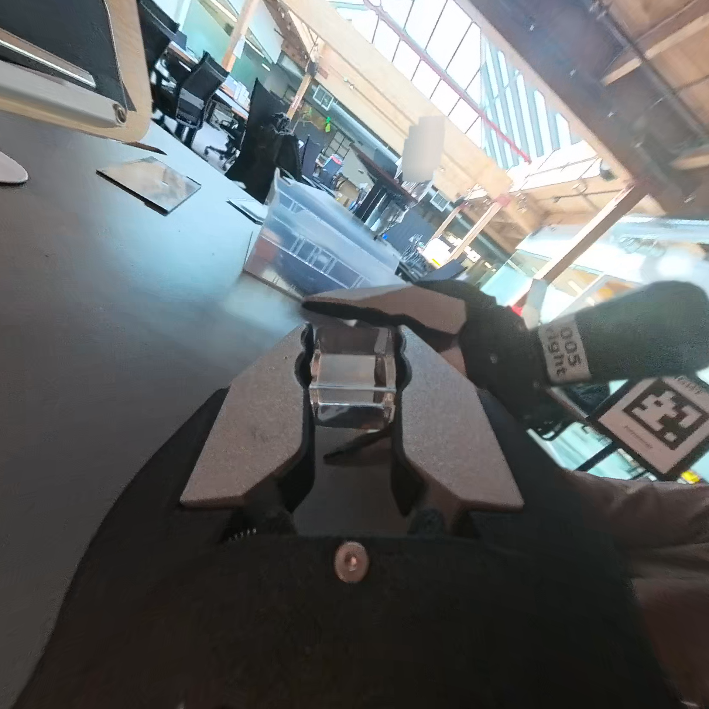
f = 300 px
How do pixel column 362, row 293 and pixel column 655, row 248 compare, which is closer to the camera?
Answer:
Pixel column 362, row 293.
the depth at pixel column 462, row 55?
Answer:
About 481.5 centimetres.
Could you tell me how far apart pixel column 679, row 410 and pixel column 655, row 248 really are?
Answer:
About 512.6 centimetres.
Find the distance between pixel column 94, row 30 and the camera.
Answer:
About 20.7 centimetres.
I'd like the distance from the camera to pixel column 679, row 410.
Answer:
About 85.4 centimetres.
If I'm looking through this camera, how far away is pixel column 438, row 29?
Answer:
About 470.9 centimetres.
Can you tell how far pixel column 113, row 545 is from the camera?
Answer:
About 5.5 centimetres.
